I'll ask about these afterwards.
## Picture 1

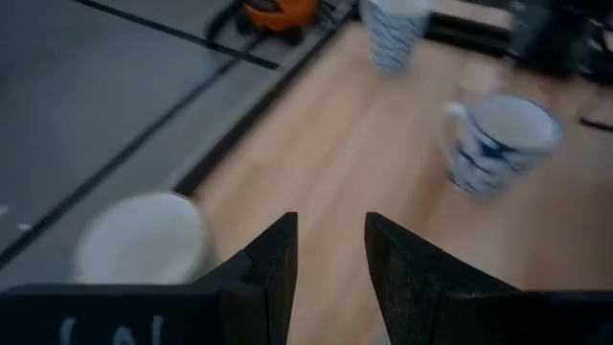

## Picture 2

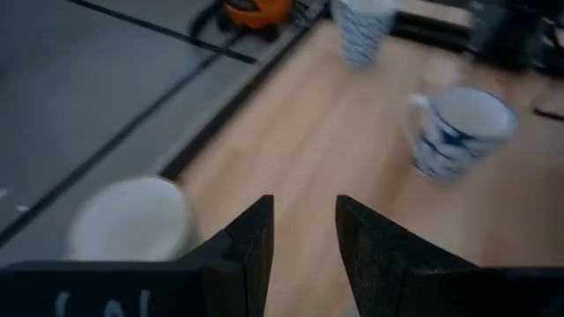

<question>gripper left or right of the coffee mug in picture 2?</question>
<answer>left</answer>
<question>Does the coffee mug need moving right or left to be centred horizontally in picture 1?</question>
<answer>left</answer>
